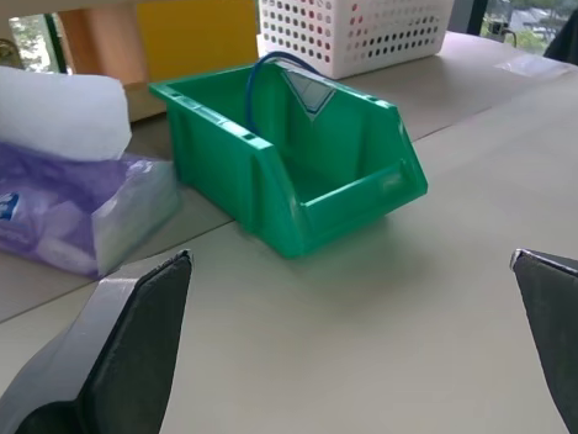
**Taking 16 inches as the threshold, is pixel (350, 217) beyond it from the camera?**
No.

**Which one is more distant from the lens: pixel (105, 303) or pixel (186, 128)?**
pixel (186, 128)

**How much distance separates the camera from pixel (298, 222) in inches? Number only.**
10.9

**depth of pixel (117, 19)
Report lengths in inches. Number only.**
18.2

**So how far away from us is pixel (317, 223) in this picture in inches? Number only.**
11.1

